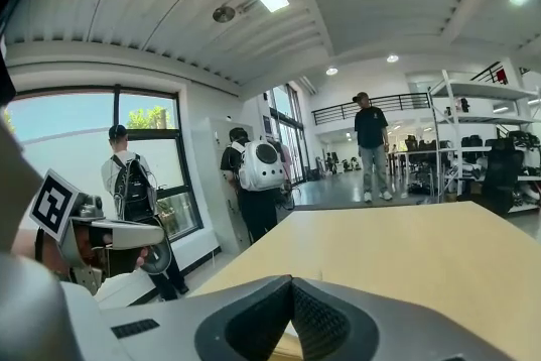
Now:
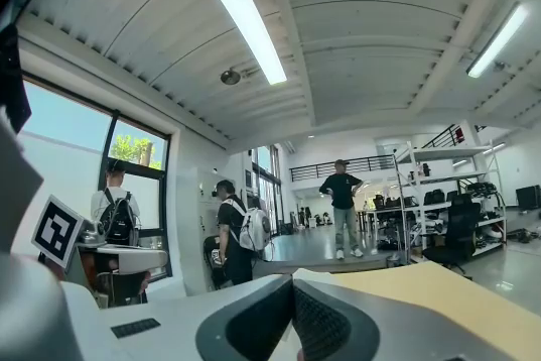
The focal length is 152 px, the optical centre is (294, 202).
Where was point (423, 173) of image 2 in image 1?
[461, 109]
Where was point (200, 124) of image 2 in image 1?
[206, 75]
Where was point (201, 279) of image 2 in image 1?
[230, 228]
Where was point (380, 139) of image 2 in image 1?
[412, 76]
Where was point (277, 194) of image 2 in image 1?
[300, 139]
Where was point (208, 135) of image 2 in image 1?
[216, 85]
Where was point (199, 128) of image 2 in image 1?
[206, 79]
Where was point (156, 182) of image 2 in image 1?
[173, 141]
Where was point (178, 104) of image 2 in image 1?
[178, 60]
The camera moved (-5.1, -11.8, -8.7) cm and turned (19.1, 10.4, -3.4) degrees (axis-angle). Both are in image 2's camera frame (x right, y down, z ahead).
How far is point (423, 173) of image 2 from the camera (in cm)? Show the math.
Same point in image 1: (461, 109)
Lens distortion: too large to triangulate
Depth ~ 176.6 cm
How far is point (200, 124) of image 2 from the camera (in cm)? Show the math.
Same point in image 1: (206, 75)
Lens distortion: too large to triangulate
Depth ~ 213.5 cm
